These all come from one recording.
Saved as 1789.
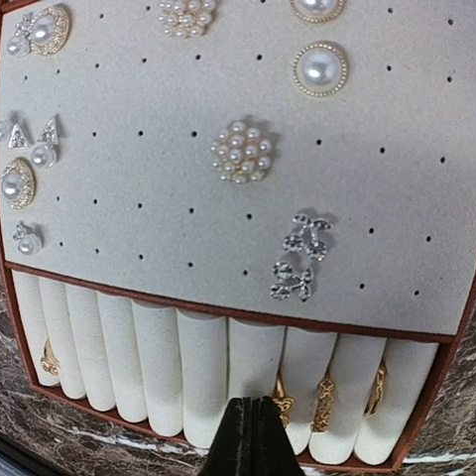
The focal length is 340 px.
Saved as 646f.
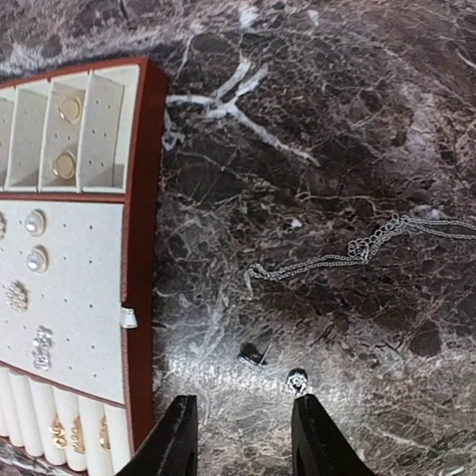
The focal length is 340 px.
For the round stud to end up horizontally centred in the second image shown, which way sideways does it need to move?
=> right
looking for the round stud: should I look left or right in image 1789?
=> right
